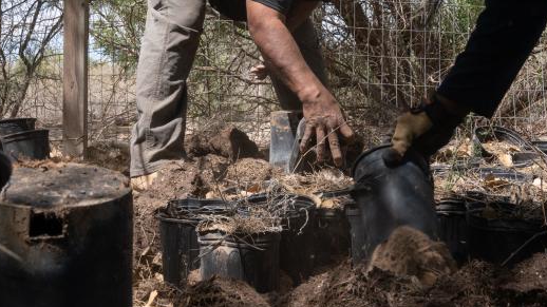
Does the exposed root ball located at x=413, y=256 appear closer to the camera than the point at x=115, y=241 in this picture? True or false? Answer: false
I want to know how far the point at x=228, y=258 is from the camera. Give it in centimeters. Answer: Looks like 194.2 centimeters.
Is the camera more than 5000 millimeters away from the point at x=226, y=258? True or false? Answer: false
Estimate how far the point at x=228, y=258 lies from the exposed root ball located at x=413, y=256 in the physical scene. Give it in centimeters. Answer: Best guess: 46.4 centimeters.
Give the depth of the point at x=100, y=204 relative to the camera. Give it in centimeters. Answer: The camera is 110.8 centimeters from the point at x=100, y=204.
